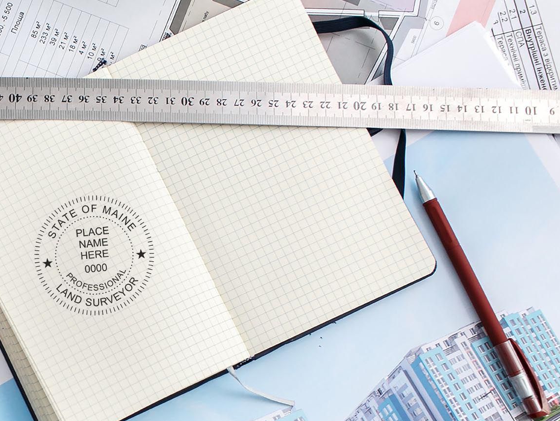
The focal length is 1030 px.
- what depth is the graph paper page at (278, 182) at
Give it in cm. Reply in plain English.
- 58.2 cm from the camera.
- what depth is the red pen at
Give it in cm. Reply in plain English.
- 59.6 cm from the camera.
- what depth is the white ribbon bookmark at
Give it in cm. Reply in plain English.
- 59.2 cm from the camera.
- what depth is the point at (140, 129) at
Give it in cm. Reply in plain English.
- 58.0 cm from the camera.
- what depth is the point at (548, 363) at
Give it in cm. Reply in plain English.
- 60.4 cm from the camera.
